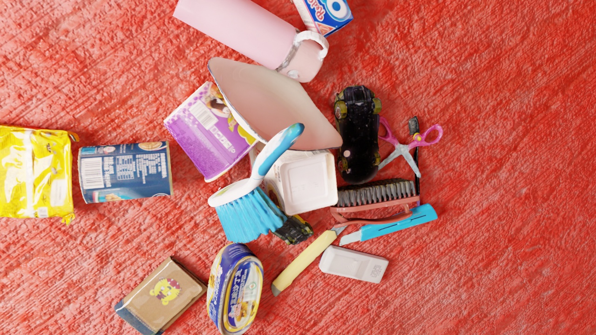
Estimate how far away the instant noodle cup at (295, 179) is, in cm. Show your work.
Opposite edges: (261, 185), (336, 184)
Physical size across the line of sight ≈ 10.7 cm
Apparent size = √((336 - 261)² + (185 - 184)²) = 75 px
Focal length ≈ 430 px
Distance = focal length × physical size / apparent size = 430 × 10.7 / 75 = 61.3 cm
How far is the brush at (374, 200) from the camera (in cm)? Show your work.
Opposite edges: (330, 210), (419, 196)
Physical size across the line of sight ≈ 14.9 cm
Apparent size = √((419 - 330)² + (210 - 196)²) = 90 px
Distance = focal length × physical size / apparent size = 430 × 14.9 / 90 = 71.2 cm
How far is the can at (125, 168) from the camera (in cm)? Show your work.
Opposite edges: (78, 175), (170, 167)
Physical size across the line of sight ≈ 12.2 cm
Apparent size = √((170 - 78)² + (175 - 167)²) = 92 px
Distance = focal length × physical size / apparent size = 430 × 12.2 / 92 = 57.0 cm
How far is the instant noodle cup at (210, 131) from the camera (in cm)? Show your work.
Opposite edges: (185, 100), (233, 165)
Physical size across the line of sight ≈ 10.9 cm
Apparent size = √((233 - 185)² + (165 - 100)²) = 81 px
Distance = focal length × physical size / apparent size = 430 × 10.9 / 81 = 57.9 cm
